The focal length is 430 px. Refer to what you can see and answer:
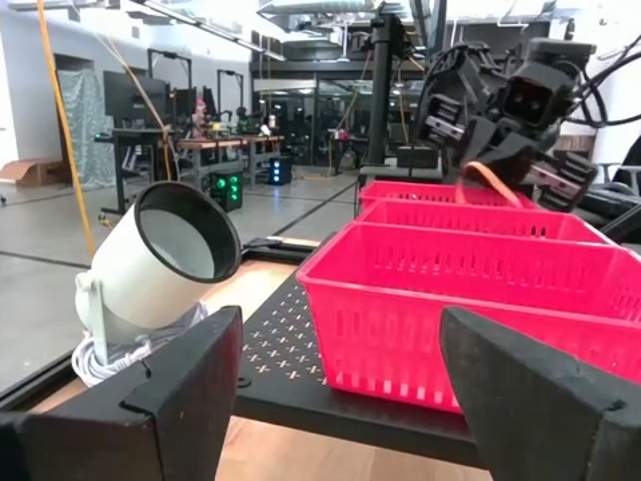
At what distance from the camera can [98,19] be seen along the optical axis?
5.067 metres

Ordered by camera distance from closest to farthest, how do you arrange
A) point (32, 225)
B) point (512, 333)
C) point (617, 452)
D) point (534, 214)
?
point (617, 452) → point (512, 333) → point (534, 214) → point (32, 225)

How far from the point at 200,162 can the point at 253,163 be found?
1373 millimetres

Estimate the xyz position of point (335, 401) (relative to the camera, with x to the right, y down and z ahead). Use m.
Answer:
(0.009, 0.091, 0.245)

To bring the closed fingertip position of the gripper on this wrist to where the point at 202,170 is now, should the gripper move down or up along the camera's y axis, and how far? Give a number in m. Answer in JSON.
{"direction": "up", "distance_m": 0.725}

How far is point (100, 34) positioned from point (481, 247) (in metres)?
6.059

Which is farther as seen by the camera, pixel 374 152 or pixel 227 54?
pixel 227 54

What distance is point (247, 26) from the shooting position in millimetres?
5635

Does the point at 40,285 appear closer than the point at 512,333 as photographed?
No

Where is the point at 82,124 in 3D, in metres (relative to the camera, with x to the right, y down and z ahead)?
(-2.734, -1.325, 4.833)

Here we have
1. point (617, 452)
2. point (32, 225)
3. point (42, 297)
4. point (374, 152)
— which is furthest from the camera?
point (32, 225)

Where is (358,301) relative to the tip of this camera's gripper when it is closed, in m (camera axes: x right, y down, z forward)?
(0.013, 0.010, 0.106)

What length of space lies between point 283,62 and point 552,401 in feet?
20.638

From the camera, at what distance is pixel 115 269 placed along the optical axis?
0.378 metres

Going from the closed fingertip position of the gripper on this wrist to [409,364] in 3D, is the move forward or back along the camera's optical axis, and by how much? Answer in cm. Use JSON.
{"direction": "forward", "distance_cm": 11.9}

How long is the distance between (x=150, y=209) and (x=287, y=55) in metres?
5.955

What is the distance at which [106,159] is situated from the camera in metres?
5.002

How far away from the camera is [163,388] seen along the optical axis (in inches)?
2.50

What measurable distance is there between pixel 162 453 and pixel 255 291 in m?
0.617

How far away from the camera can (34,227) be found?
4006 mm

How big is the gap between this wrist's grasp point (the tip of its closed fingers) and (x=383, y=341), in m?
0.123

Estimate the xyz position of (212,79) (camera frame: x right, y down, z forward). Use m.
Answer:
(-1.440, -2.151, 5.733)

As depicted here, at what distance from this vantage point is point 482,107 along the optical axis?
17.84 inches

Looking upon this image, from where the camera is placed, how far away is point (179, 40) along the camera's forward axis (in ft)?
18.070

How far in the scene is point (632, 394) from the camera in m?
0.064

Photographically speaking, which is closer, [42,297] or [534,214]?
[534,214]

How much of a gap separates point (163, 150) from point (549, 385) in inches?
175.98
